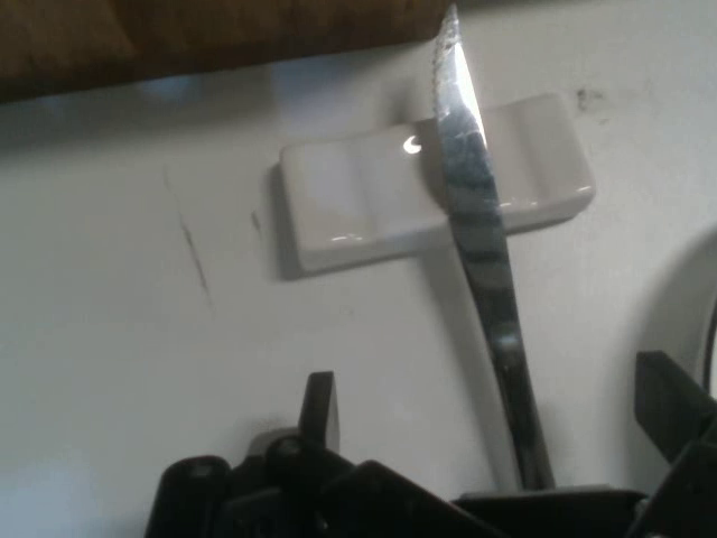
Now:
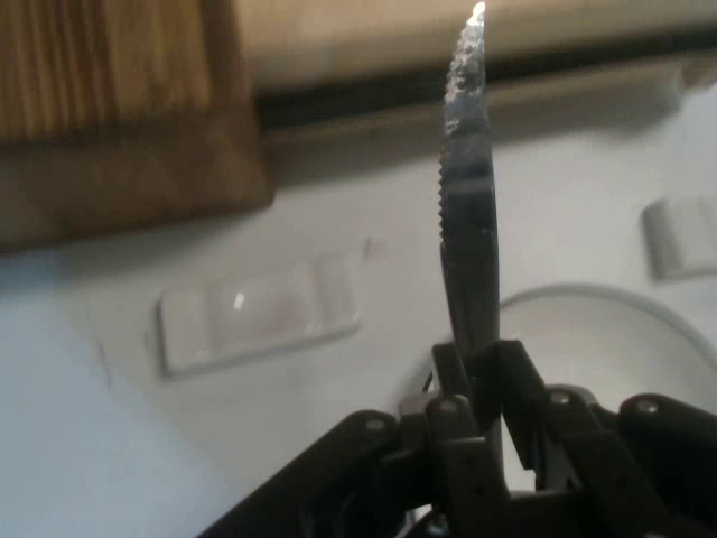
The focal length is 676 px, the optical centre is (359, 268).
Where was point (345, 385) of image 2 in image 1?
[565, 296]
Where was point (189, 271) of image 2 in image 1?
[319, 125]
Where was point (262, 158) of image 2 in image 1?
out of view
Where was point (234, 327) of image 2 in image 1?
[399, 198]
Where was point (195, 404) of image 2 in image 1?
[334, 319]
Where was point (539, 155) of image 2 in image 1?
out of view
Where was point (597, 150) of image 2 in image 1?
out of view
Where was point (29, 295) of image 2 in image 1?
[82, 153]
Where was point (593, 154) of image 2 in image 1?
out of view
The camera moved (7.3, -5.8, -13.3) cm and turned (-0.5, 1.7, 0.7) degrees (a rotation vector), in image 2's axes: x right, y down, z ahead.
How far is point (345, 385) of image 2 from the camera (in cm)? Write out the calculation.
In image 1: (565, 296)
Lens distortion: small
Corrected for the turn = (565, 296) rotated by (0.5, -1.7, -0.7) degrees = (543, 288)
Disparity in x = 543 - 345 = 198 px
Pixels from centre = 543 - 359 = 184 px
Depth = (focal length * move right - pixels from centre * move ahead) / disparity = (676 * 7.3 - 184 * (-13.3)) / 198 = (4934.8 - (-2447.2)) / 198 = 7382 / 198 = 37.3 cm
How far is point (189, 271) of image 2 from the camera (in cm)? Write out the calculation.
In image 1: (319, 125)
Lens distortion: small
Corrected for the turn = (319, 125) rotated by (0.5, -1.7, -0.7) degrees = (297, 119)
Disparity in y = 119 - 271 = -152 px
Pixels from centre = 119 - 268 = -149 px
Depth = (focal length * move down - pixels from centre * move ahead) / disparity = (676 * (-5.8) - (-149) * (-13.3)) / (-152) = (-3920.8 - 1981.7) / (-152) = -5902.5 / (-152) = 38.8 cm
